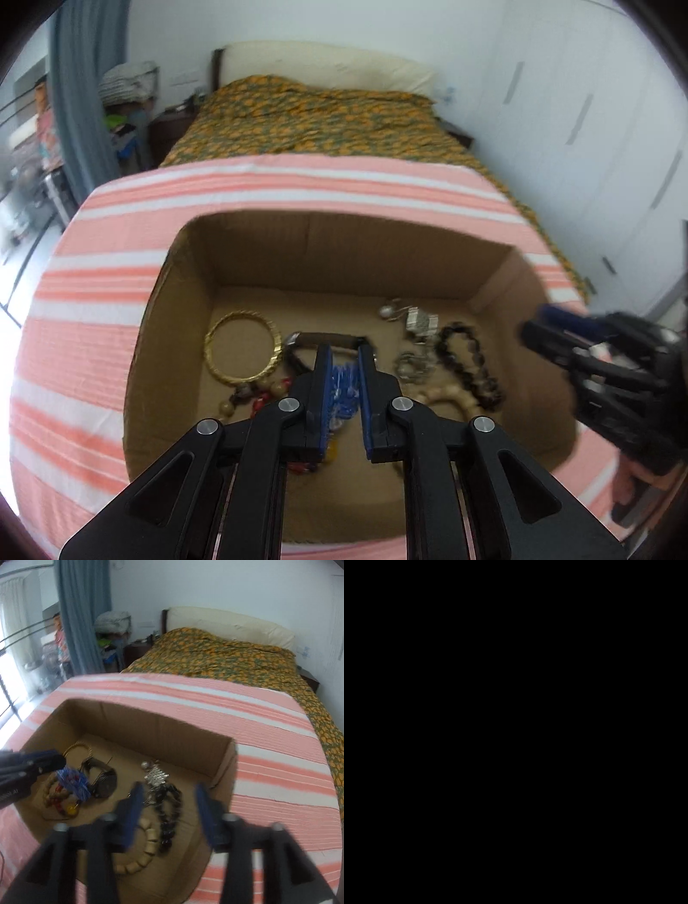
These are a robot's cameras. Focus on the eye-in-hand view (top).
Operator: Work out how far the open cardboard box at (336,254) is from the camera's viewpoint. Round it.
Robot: 22 centimetres
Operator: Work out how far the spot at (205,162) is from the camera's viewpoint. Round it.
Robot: 39 centimetres
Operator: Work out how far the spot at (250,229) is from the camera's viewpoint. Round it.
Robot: 19 centimetres
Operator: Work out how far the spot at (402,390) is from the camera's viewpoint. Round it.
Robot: 21 centimetres
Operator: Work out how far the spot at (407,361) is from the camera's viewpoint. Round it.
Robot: 23 centimetres
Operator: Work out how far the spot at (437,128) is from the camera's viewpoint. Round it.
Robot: 169 centimetres
